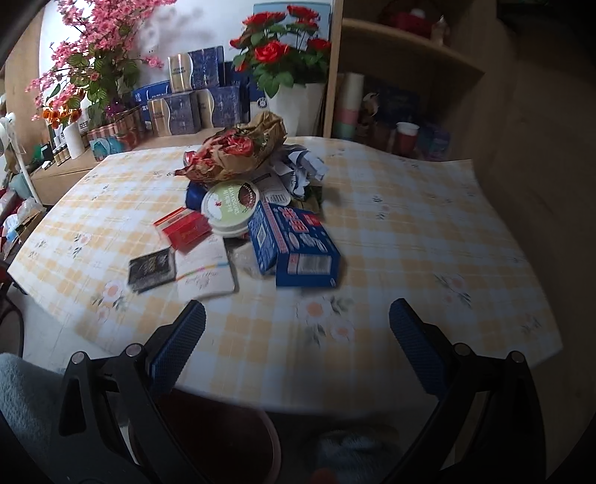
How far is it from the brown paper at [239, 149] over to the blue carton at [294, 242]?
approx. 4.9 in
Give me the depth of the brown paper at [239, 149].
approx. 9.6 in
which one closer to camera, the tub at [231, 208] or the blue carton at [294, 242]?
the blue carton
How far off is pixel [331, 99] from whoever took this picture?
approx. 19.1 in
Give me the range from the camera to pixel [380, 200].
approx. 15.6 in
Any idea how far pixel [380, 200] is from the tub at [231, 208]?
approx. 10.3 in
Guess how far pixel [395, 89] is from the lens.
approx. 25.5 in
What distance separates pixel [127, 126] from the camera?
approx. 23.9 in
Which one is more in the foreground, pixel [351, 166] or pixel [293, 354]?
pixel [293, 354]
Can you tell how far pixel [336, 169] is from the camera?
approx. 18.6 in
